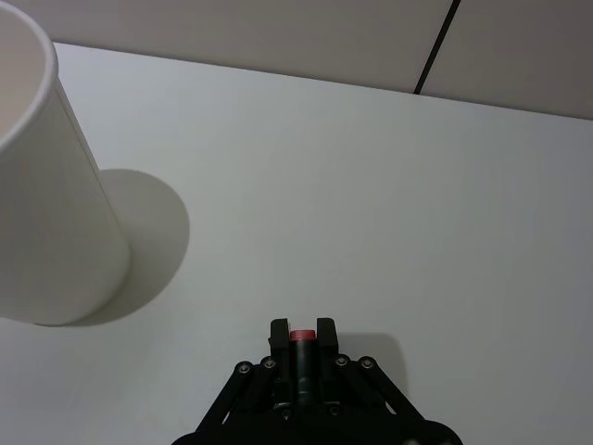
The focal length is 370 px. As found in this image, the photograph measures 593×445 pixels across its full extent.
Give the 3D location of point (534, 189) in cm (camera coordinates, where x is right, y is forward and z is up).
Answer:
(17.4, 26.2, 2.4)

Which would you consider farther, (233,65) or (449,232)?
(233,65)

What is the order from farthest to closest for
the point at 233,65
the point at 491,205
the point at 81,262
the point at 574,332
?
the point at 233,65 → the point at 491,205 → the point at 574,332 → the point at 81,262

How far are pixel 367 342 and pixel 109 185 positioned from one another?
0.185 meters

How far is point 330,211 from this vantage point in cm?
23.7

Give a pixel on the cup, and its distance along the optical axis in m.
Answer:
(46, 185), 0.121 m

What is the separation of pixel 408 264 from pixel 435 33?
16.7cm

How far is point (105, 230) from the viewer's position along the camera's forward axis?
175 mm

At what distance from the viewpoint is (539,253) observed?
0.237m

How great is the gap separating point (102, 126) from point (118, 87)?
3.8cm

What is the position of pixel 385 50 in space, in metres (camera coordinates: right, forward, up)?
(0.070, 0.272, 0.129)

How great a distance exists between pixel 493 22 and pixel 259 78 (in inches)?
6.69

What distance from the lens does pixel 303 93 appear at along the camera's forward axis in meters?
0.284

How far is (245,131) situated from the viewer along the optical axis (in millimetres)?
261

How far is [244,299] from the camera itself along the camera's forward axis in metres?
0.205

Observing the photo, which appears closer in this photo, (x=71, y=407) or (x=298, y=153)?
(x=71, y=407)

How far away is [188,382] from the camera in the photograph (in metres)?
0.185

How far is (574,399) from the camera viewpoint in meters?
0.199
